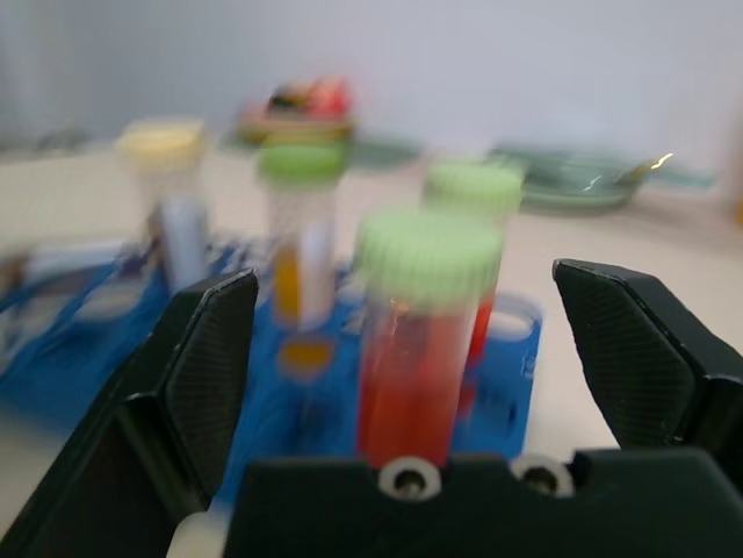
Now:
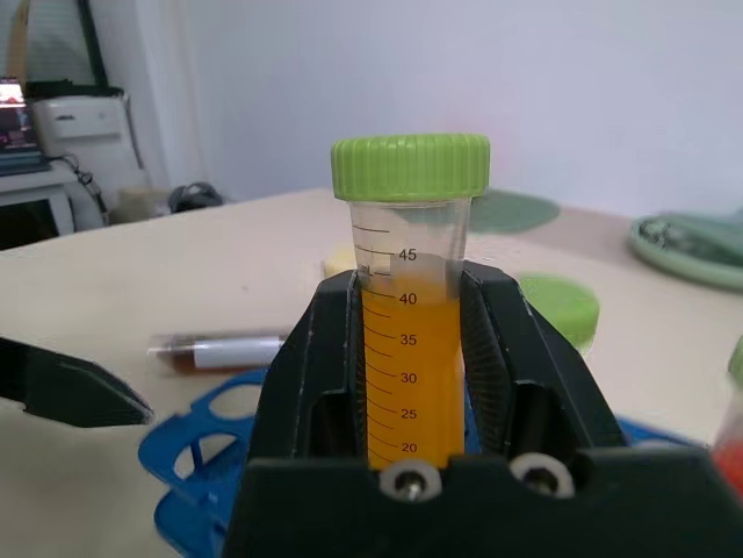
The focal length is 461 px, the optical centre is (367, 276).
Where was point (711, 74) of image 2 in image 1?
[534, 26]
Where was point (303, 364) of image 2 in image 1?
on the gripper
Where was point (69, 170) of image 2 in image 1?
out of view
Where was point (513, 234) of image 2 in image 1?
[374, 170]
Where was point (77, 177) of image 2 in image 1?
out of view
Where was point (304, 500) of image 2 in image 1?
on the gripper
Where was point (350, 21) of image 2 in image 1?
out of view
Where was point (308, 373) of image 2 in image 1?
on the gripper
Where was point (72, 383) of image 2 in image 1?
out of view
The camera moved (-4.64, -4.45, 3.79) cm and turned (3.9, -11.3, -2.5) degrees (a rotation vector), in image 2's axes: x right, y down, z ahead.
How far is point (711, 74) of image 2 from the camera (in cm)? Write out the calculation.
In image 1: (534, 26)
Lens distortion: small
With the camera's turn undone = (534, 26) rotated by (-3.9, 11.3, 2.5) degrees = (649, 53)
Shift in x = 649 - 711 = -62 px
Pixels from centre = 649 - 367 = 282 px
Depth = (focal length * move right - pixels from centre * move ahead) / shift = (461 * (-4.64) - 282 * 3.79) / (-62) = (-2139.04 - 1068.78) / (-62) = -3207.82 / (-62) = 51.7 cm
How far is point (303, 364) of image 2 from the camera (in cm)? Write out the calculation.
In image 1: it moves with the camera, so can't triangulate
Depth by eye ≈ 7.1 cm
